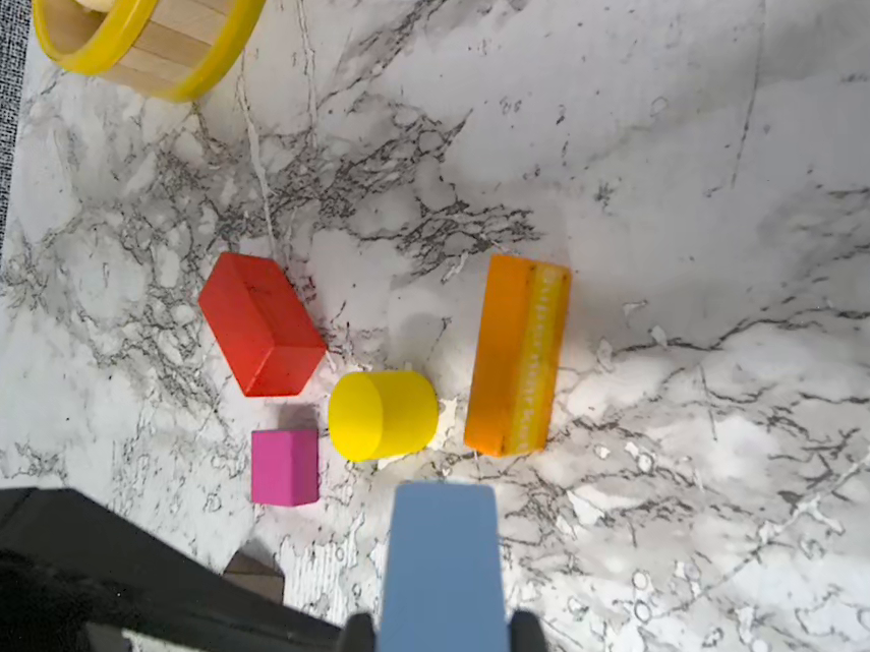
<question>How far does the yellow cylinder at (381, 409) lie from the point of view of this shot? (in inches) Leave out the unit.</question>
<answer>9.3</answer>
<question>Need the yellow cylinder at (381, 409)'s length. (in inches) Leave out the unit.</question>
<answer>1.6</answer>
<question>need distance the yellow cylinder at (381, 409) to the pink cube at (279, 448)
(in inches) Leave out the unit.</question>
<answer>3.2</answer>
